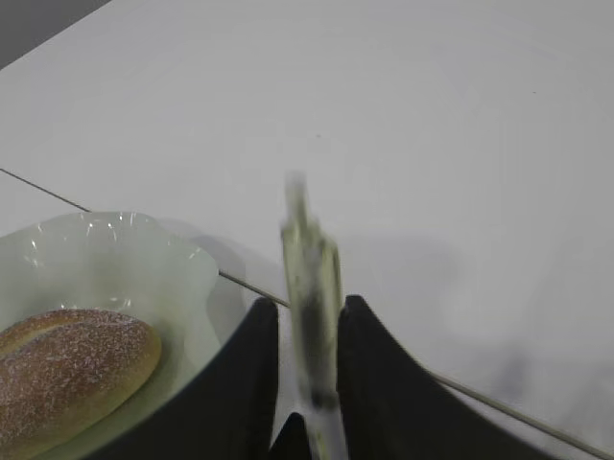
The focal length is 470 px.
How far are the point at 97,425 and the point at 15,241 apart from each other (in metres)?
0.138

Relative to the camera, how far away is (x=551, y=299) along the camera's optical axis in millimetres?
294

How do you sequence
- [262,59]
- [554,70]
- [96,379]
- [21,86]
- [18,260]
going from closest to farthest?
1. [96,379]
2. [18,260]
3. [554,70]
4. [262,59]
5. [21,86]

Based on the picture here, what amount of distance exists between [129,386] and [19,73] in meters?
0.529

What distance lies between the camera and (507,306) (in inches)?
11.61

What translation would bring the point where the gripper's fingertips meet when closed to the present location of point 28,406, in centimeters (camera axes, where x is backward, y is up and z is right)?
(-11.0, -7.0, -13.5)

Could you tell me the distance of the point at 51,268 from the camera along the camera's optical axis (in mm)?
328

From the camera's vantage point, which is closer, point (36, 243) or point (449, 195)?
point (36, 243)

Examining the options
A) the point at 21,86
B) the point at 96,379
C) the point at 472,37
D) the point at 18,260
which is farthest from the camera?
the point at 21,86

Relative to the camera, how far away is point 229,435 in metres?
0.064

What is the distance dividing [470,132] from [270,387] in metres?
0.358

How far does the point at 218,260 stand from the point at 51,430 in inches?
5.93

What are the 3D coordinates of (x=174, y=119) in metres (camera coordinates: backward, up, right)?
(-0.491, 0.096, -0.140)

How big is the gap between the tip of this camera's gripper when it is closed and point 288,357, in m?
0.185

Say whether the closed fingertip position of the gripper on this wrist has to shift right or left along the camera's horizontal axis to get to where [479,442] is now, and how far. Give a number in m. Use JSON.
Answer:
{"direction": "right", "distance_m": 0.023}

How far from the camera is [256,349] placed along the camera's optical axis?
3.54 inches

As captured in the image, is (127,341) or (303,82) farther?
(303,82)

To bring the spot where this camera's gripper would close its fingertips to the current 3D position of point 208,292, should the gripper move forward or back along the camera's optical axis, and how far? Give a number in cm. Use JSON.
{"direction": "forward", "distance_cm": 15.3}

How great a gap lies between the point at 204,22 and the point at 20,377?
52.1 cm

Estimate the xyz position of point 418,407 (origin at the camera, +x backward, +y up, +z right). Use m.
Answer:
(-0.072, -0.030, 0.017)

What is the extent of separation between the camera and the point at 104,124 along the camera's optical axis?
19.88 inches

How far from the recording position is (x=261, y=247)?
35.8 centimetres

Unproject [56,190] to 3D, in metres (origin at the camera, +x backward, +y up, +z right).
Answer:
(-0.442, 0.020, -0.235)

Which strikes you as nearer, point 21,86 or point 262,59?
point 262,59

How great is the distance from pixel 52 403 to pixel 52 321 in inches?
1.89

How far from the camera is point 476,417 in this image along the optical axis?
0.228 ft

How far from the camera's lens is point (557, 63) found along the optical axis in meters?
0.454
